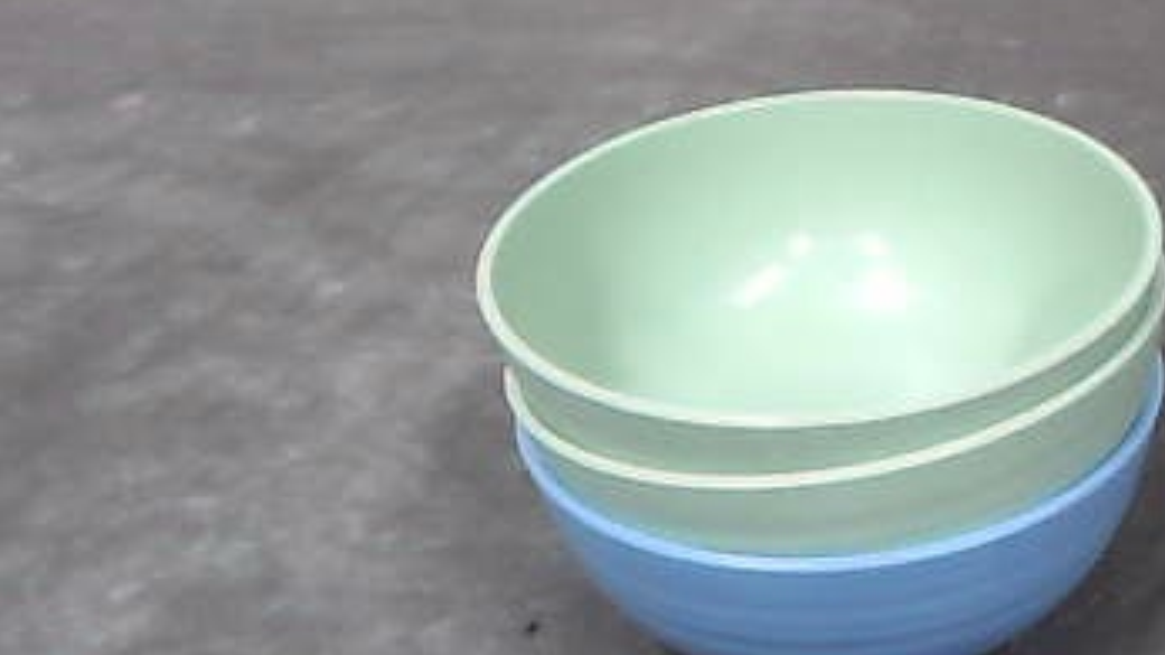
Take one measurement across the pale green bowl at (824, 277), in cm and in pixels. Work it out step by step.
Physical size ~ 12.7 cm
Endpoints: (493, 325), (1161, 230)
Apparent size = sqrt((1161 - 493)**2 + (325 - 230)**2) = 675 px
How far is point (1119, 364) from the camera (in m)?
0.272
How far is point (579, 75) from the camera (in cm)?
65.8
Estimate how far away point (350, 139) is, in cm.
62.3
